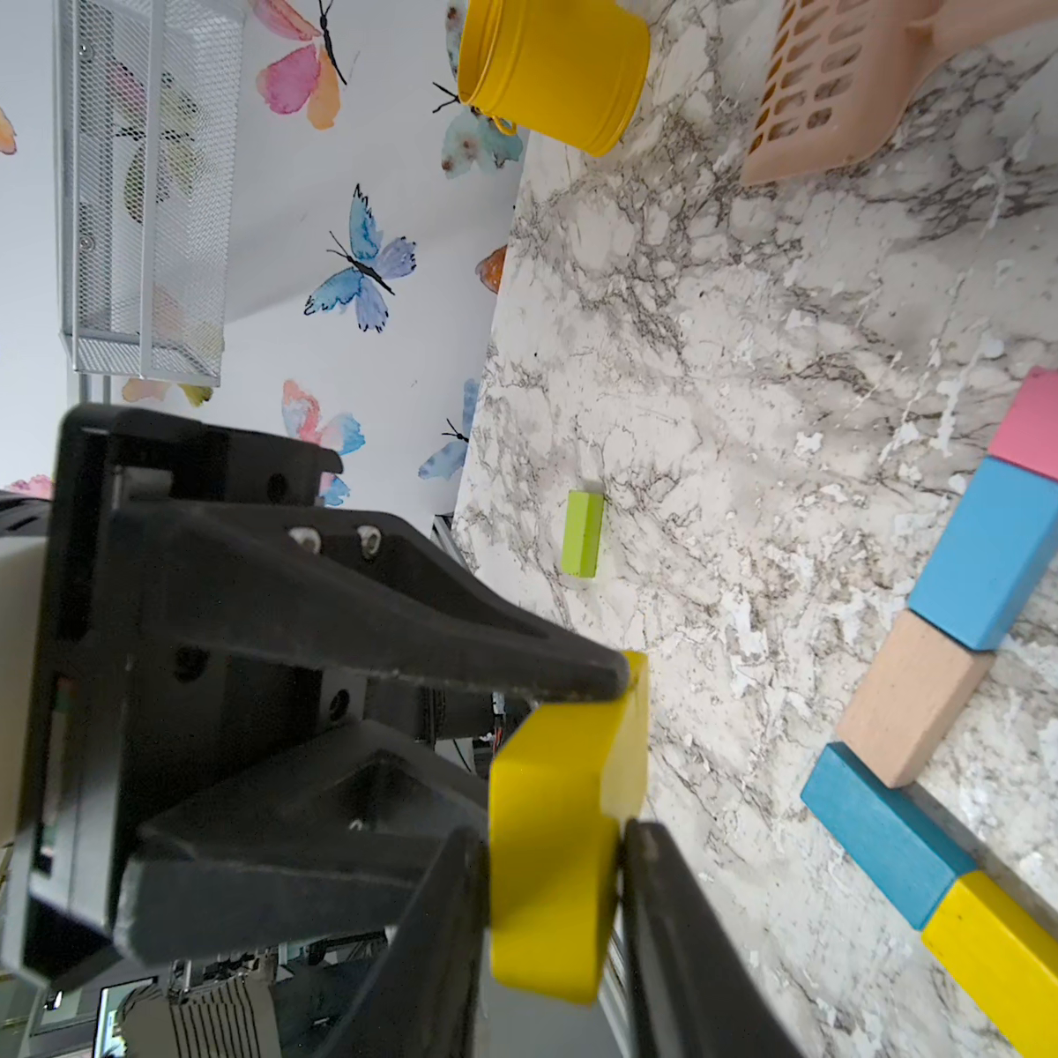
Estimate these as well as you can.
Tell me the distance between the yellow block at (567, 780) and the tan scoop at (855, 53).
About 31.4 cm.
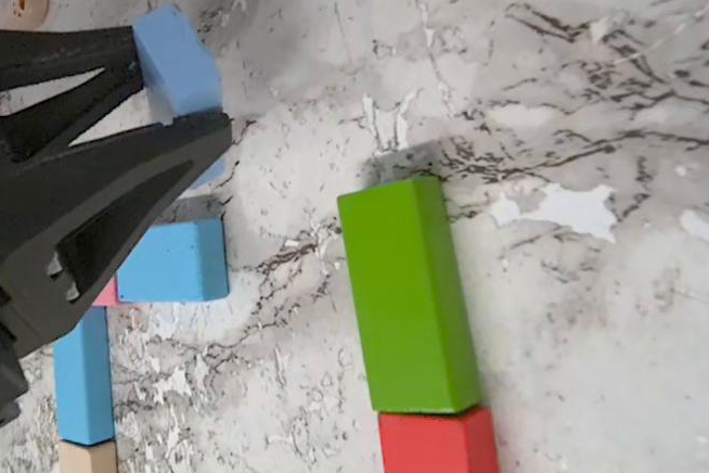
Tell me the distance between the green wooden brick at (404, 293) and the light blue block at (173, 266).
About 10.7 cm.
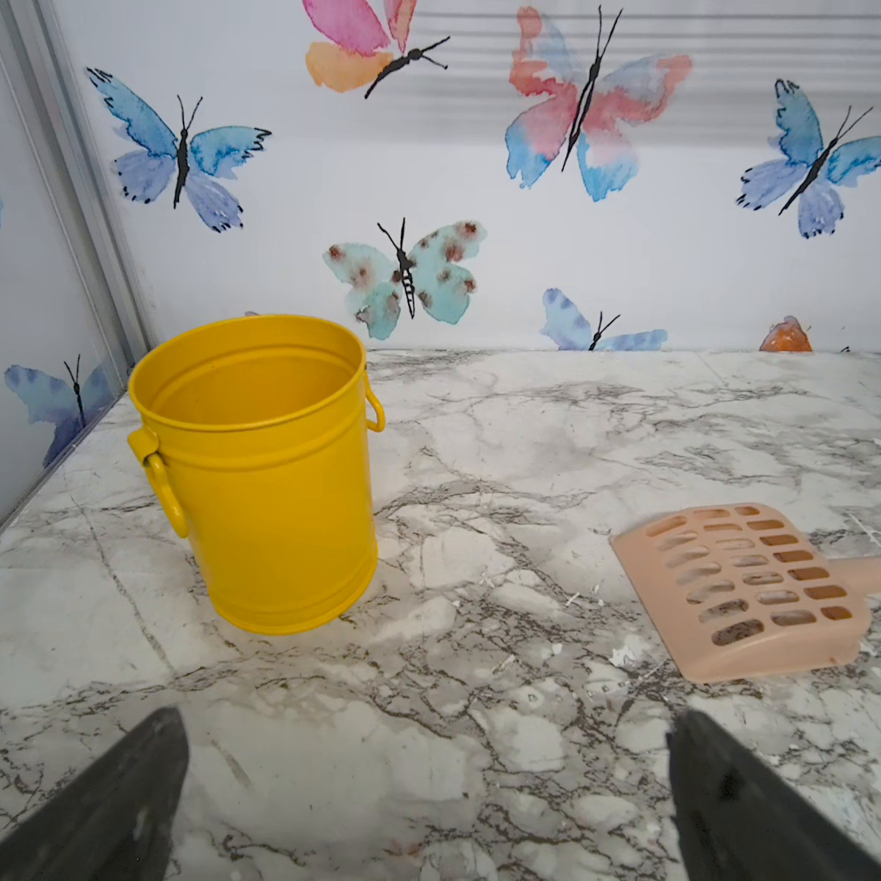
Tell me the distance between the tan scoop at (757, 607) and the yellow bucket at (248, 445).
About 23.4 cm.
